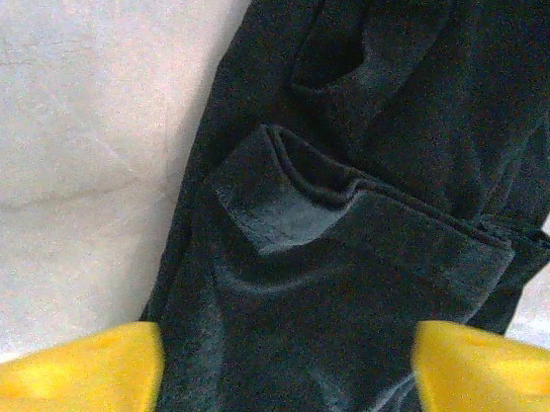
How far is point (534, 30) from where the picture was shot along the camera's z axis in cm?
19.3

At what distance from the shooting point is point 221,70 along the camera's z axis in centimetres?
12.6

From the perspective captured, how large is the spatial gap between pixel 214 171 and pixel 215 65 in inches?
1.37

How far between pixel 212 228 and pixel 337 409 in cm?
11.2

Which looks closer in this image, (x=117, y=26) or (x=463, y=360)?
(x=463, y=360)

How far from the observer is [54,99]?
0.108 m

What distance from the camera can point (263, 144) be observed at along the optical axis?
0.427 ft

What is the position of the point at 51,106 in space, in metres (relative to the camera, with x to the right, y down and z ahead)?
(-0.062, -0.028, 0.108)

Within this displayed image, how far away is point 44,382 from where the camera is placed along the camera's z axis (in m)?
0.073

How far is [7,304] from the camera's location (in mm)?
117

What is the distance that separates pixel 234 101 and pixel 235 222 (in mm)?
41

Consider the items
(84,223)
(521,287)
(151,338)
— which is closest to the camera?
(151,338)

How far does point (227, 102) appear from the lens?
0.425 feet

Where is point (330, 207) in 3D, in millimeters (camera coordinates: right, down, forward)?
(20, 1, 137)

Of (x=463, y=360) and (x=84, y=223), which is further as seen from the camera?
(x=84, y=223)

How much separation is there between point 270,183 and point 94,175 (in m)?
0.055

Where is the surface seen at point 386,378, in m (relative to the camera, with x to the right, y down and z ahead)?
(0.052, 0.081, 0.182)

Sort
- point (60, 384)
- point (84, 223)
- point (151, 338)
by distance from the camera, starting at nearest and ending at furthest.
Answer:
1. point (60, 384)
2. point (151, 338)
3. point (84, 223)

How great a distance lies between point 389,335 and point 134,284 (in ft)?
0.382

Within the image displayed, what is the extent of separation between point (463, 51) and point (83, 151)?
16.2 centimetres

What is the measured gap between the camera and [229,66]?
127 millimetres

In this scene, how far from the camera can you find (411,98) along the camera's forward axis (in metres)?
0.165

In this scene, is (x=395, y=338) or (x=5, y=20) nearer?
(x=5, y=20)
